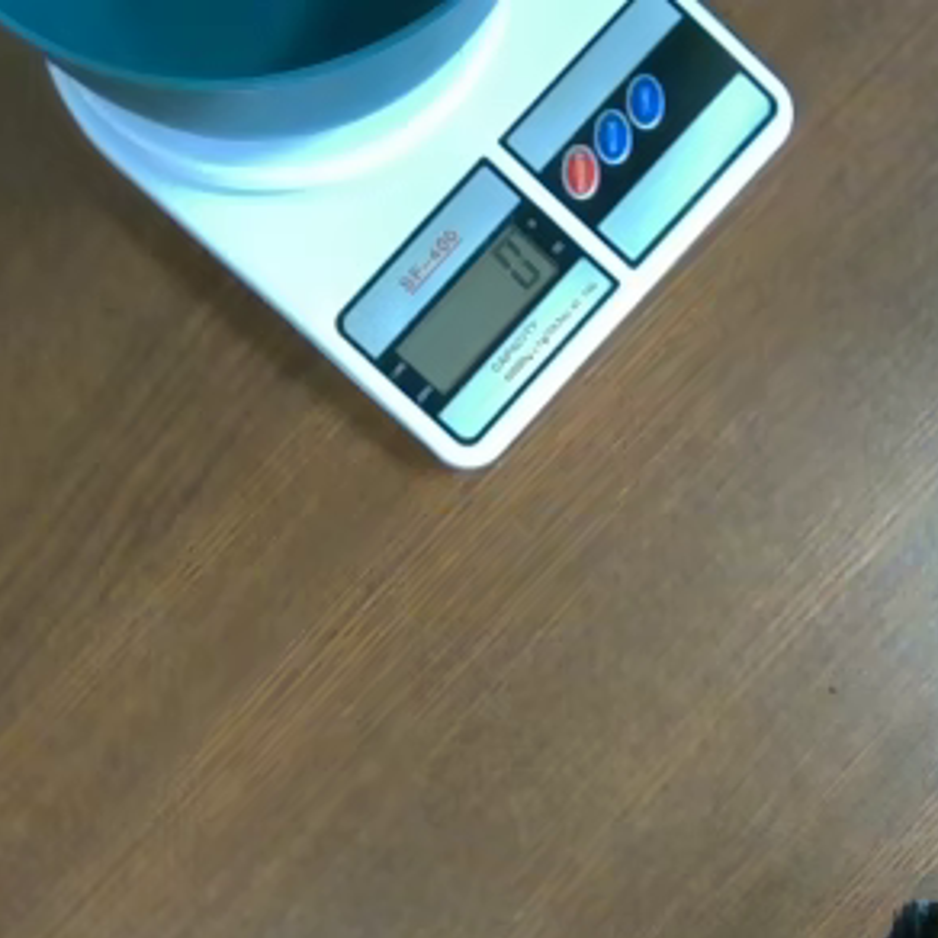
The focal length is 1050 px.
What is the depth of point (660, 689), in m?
0.320
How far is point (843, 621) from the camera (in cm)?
31.9
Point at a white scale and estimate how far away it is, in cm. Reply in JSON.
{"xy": [454, 229], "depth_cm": 30.8}
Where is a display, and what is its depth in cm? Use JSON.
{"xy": [512, 274], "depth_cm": 31.0}
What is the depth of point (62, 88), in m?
0.314
